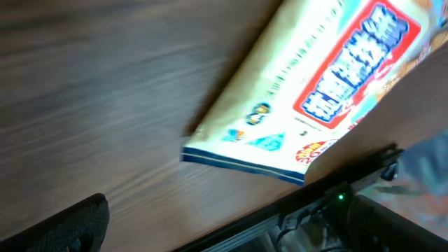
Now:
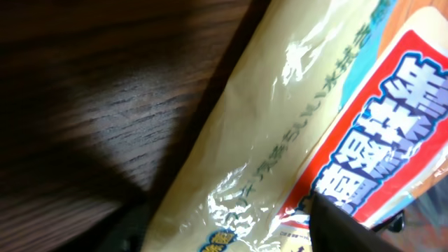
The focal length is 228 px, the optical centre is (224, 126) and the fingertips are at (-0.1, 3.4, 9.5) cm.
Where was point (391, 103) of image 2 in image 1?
[366, 35]
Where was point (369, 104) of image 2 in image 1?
[354, 34]
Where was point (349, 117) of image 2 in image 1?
[342, 41]
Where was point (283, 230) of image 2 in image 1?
[297, 116]
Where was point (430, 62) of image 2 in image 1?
[389, 11]
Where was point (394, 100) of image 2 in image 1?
[368, 33]
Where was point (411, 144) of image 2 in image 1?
[376, 62]
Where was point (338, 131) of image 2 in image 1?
[335, 50]
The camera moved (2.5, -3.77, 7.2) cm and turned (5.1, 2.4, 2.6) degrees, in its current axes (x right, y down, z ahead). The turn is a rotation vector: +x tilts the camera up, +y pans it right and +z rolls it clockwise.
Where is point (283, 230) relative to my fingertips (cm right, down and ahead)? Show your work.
In image 1: (297, 116)
Lens distortion: small
With the camera's turn undone = (297, 116) rotated by (-5.1, -2.4, -2.6) degrees = (287, 133)
Shift in y = 133 − 230 = -97 px
Pixels from centre = 133 − 126 = 7 px
Depth = (focal length × move down − pixels from centre × move ahead) ÷ shift = (228 × (-3.77) − 7 × 7.2) ÷ (-97) = (-859.56 − 50.4) ÷ (-97) = -909.96 ÷ (-97) = 9.4 cm
Right of the camera = (x − centre x) × depth ÷ focal length = (283 − 224) × 9.4 ÷ 228 = 2.4 cm
Down from the camera = (y − centre y) × depth ÷ focal length = (230 − 126) × 9.4 ÷ 228 = 4.3 cm
Offset = (right, down, depth) − fingertips = (2.4, 4.3, 9.4) − (-0.1, 3.4, 9.5) = (2.5, 0.9, -0.1) cm
If I closed now, would that point be between the fingertips? maybe
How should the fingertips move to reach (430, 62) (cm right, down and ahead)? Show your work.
In image 1: (389, 11)
Lens distortion: small
With the camera's turn undone = (389, 11) rotated by (-5.1, -2.4, -2.6) degrees = (364, 32)
Shift in x = 364 − 430 = -66 px
Pixels from centre = 364 − 224 = 140 px
Depth = (focal length × move right − pixels from centre × move ahead) ÷ shift = (228 × 2.5 − 140 × 7.2) ÷ (-66) = (570 − 1008) ÷ (-66) = -438 ÷ (-66) = 6.6 cm
Right of the camera = (x − centre x) × depth ÷ focal length = (430 − 224) × 6.6 ÷ 228 = 6.0 cm
Down from the camera = (y − centre y) × depth ÷ focal length = (62 − 126) × 6.6 ÷ 228 = -1.9 cm
Offset = (right, down, depth) − fingertips = (6.0, -1.9, 6.6) − (-0.1, 3.4, 9.5) = (6.1, -5.3, -2.9) cm
If I closed now, would that point be between the fingertips? no
